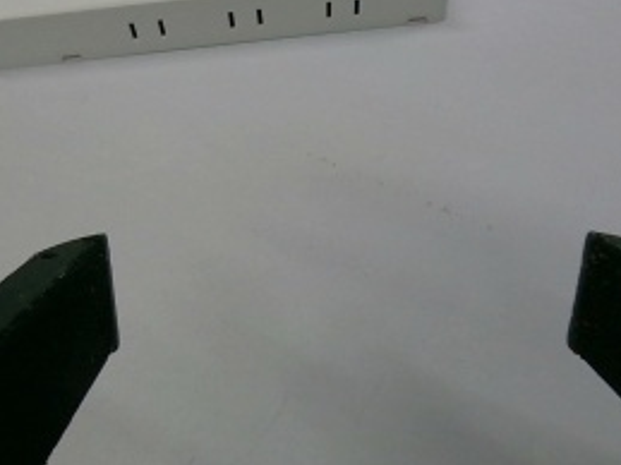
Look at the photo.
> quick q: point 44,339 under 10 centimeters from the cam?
Yes.
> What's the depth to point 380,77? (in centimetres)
21.7
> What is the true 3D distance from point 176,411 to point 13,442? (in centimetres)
7.0
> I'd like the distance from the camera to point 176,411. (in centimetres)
13.1
